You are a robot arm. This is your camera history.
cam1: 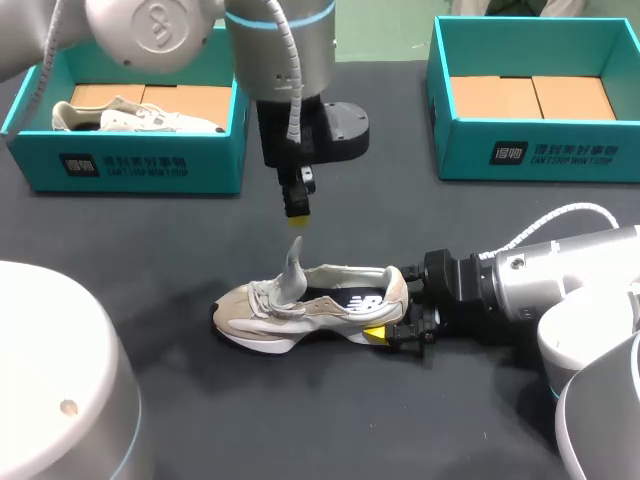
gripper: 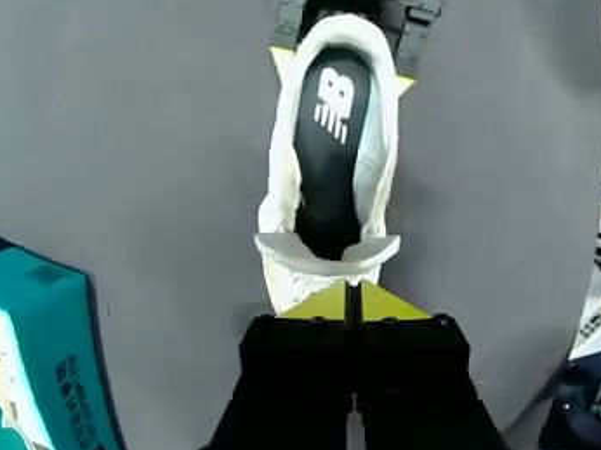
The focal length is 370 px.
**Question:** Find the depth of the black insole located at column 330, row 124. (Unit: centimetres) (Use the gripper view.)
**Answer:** 29.4 cm

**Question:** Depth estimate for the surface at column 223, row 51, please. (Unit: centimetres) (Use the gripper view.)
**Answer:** 32.5 cm

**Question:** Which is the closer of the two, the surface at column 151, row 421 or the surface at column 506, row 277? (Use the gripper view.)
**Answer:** the surface at column 506, row 277

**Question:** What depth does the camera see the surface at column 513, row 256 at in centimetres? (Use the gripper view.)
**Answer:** 35.1 cm

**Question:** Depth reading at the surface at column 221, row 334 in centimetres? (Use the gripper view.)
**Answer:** 38.1 cm

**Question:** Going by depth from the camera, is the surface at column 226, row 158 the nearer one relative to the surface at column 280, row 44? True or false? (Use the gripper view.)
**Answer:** false

